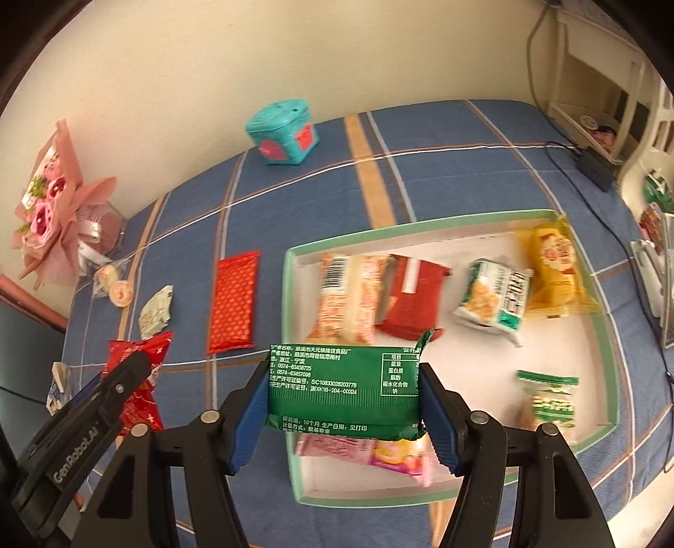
<question>Is pixel (461, 113) more distant from the camera than 24 cm?</question>
<answer>Yes.</answer>
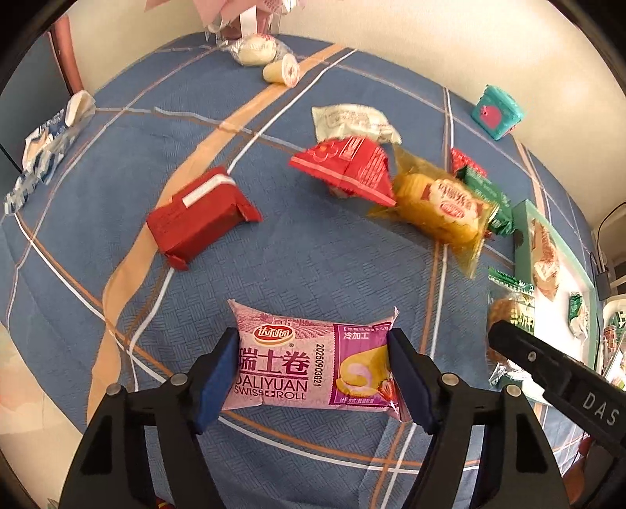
<question>Is pixel (220, 447) more distant from the camera than 25 cm?</question>
<answer>No.</answer>
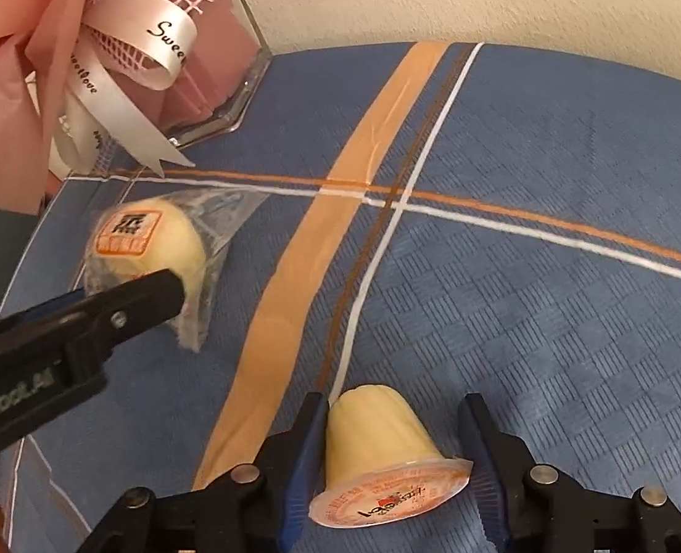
<question>Is pixel (372, 36) more distant from the camera than 13 cm?</question>
<answer>Yes.</answer>
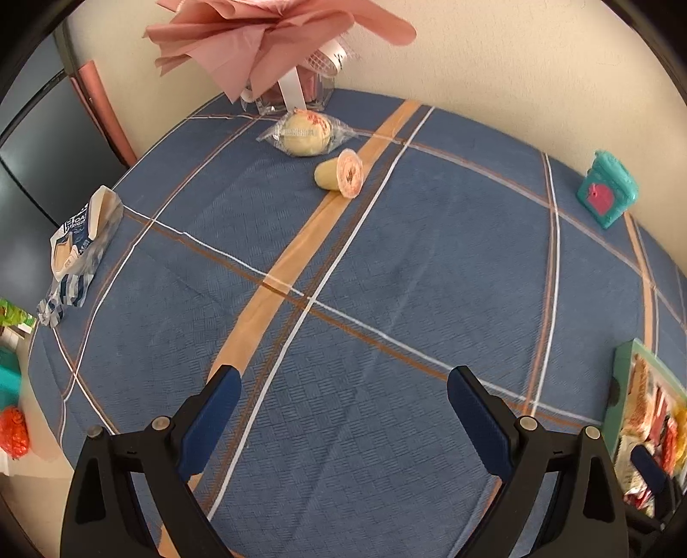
<question>Is pixel (241, 272) more distant from the camera than 8.7 cm?</question>
<answer>Yes.</answer>
